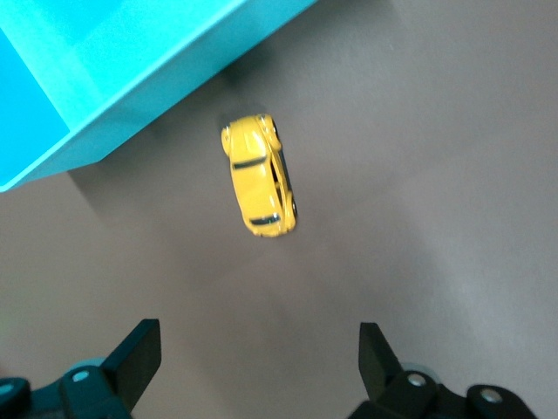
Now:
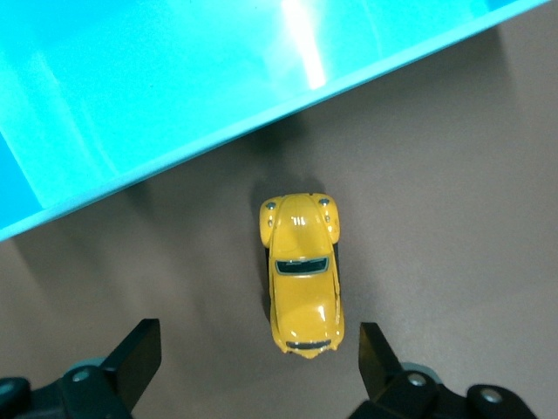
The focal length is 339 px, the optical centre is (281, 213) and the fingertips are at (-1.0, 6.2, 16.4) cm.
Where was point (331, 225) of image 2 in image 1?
[268, 133]
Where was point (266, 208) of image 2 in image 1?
[224, 129]
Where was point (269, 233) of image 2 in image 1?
[228, 145]
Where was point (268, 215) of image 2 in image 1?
[226, 133]
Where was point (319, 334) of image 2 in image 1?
[270, 212]
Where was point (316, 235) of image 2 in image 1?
[257, 141]
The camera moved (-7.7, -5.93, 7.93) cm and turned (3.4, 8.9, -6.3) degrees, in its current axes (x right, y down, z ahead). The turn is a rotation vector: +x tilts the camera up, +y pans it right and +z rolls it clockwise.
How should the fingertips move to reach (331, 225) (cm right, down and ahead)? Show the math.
Same point in image 1: (268, 133)
Lens distortion: small
Corrected for the turn = (268, 133) rotated by (-3.4, -8.9, 6.3) degrees = (223, 149)
Shift in x = 223 - 331 = -108 px
Pixels from centre = 223 - 281 = -58 px
Depth = (focal length × move right - pixels from centre × move ahead) / shift = (339 × (-7.7) - (-58) × 7.93) / (-108) = (-2610.3 - (-459.94)) / (-108) = -2150.36 / (-108) = 19.9 cm
Right of the camera = (x - centre x) × depth / focal length = (331 - 281) × 19.9 / 339 = 2.9 cm
Down from the camera = (y - centre y) × depth / focal length = (225 - 213) × 19.9 / 339 = 0.7 cm
From the fingertips = (right, down, depth) - fingertips = (2.9, 0.7, 19.9) - (-1.0, 6.2, 16.4) = (3.9, -5.5, 3.5) cm
Between the fingers? no
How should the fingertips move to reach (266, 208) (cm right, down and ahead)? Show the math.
Same point in image 1: (224, 129)
Lens distortion: small
Corrected for the turn = (224, 129) rotated by (-3.4, -8.9, 6.3) degrees = (178, 139)
Shift in x = 178 - 266 = -88 px
Pixels from centre = 178 - 281 = -103 px
Depth = (focal length × move right - pixels from centre × move ahead) / shift = (339 × (-7.7) - (-103) × 7.93) / (-88) = (-2610.3 - (-816.79)) / (-88) = -1793.51 / (-88) = 20.4 cm
Right of the camera = (x - centre x) × depth / focal length = (266 - 281) × 20.4 / 339 = -0.9 cm
Down from the camera = (y - centre y) × depth / focal length = (208 - 213) × 20.4 / 339 = -0.3 cm
From the fingertips = (right, down, depth) - fingertips = (-0.9, -0.3, 20.4) - (-1.0, 6.2, 16.4) = (0.1, -6.5, 4.0) cm
Between the fingers? no
